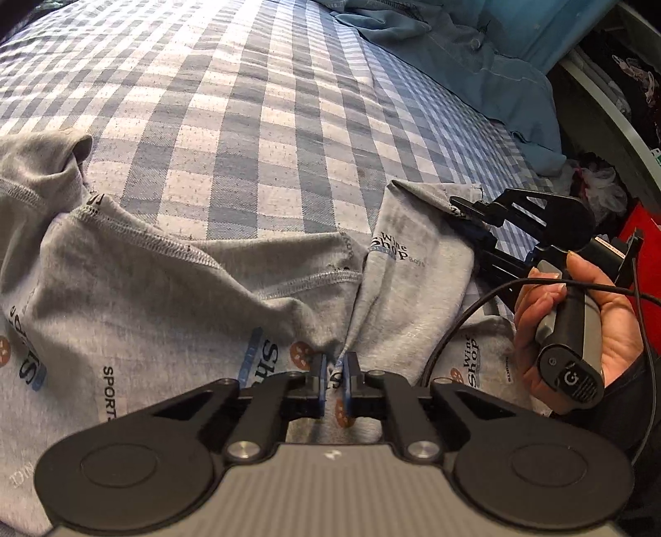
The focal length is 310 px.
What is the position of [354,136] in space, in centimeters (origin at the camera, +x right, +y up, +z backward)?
(1.9, 14.2, -26.8)

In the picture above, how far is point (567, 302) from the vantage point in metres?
0.16

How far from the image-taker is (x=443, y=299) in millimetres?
211

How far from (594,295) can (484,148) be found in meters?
0.44

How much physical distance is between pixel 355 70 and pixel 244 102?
0.759 feet

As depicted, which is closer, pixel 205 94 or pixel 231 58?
pixel 205 94

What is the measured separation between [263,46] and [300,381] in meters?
0.37

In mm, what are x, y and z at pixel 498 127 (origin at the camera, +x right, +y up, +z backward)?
(428, 412, -642)

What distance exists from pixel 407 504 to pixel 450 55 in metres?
0.98

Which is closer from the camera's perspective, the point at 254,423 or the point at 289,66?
the point at 254,423

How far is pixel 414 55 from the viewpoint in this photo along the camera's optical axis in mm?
559

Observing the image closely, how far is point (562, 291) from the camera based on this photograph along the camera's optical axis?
163mm

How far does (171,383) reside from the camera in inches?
4.34

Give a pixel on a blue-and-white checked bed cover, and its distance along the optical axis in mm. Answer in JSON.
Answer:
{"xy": [255, 124], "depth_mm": 209}

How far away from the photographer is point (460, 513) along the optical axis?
0.04 meters

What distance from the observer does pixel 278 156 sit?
205 millimetres

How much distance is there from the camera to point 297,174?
20.6 centimetres

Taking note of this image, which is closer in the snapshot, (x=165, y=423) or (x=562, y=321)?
(x=165, y=423)
